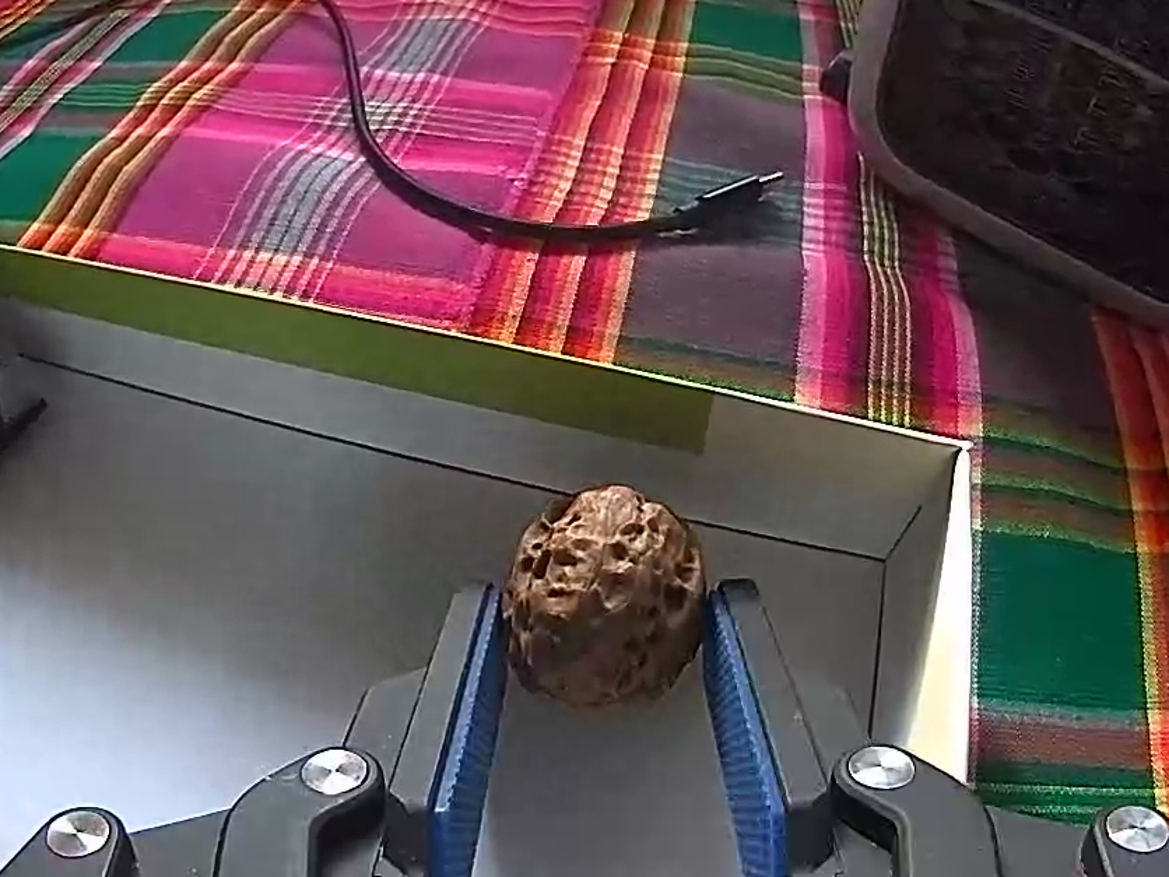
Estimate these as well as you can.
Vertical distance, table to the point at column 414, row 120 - 0.0 cm
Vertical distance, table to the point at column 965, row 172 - 2.3 cm
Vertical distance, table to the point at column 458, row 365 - 3.0 cm
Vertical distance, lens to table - 12.8 cm
